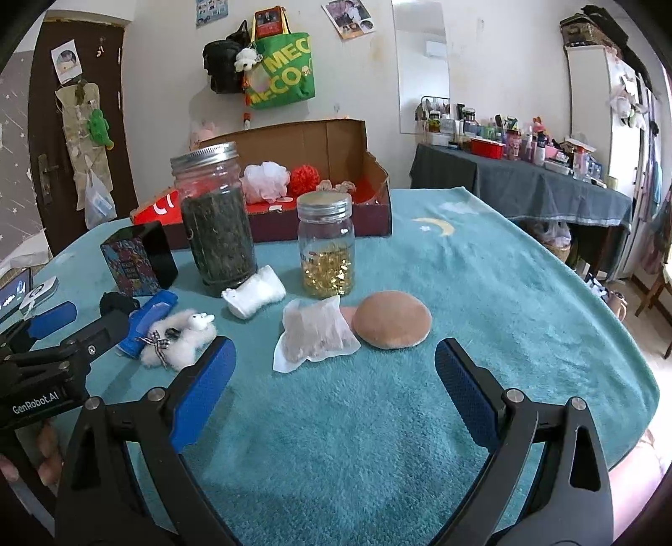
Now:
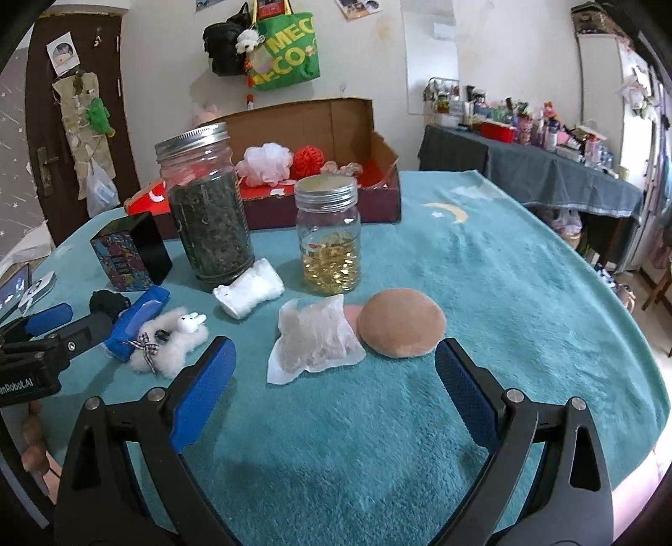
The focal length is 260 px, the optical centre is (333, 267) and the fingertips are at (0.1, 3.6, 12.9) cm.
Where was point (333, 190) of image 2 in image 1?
[331, 204]
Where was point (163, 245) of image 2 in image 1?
[170, 254]
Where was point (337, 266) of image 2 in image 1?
[334, 271]
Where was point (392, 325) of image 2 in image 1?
[383, 321]
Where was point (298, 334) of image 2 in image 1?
[300, 329]
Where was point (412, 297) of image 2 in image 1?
[400, 298]
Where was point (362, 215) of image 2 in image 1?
[355, 228]
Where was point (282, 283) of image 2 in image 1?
[283, 288]
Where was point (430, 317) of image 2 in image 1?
[417, 314]
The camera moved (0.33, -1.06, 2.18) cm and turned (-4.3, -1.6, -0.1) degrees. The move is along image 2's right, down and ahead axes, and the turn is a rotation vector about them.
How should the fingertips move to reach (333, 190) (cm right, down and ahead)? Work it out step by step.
Same point in image 1: (331, 204)
Lens distortion: small
With the camera's turn undone = (331, 204) rotated by (4.3, 1.6, 0.1) degrees = (338, 183)
Parallax in y = 183 - 190 = -7 px, too small to triangulate
Estimated depth ≈ 14.8 cm
Right of the camera = (x - centre x) × depth / focal length = (333 - 333) × 14.8 / 260 = 0.0 cm
Down from the camera = (y - centre y) × depth / focal length = (190 - 267) × 14.8 / 260 = -4.4 cm
Offset = (right, down, depth) - fingertips = (0.0, -4.4, 14.8) - (0.1, 3.6, 12.9) = (-0.1, -8.0, 1.9) cm
Between the fingers? no
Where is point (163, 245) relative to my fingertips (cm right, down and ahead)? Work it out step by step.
Same point in image 1: (170, 254)
Lens distortion: too large to triangulate
Estimated depth ≈ 22.2 cm
Right of the camera ≈ -17.3 cm
Down from the camera ≈ -2.3 cm
Offset = (right, down, depth) - fingertips = (-17.3, -2.3, 22.2) - (0.1, 3.6, 12.9) = (-17.4, -5.9, 9.3) cm
Between the fingers? no
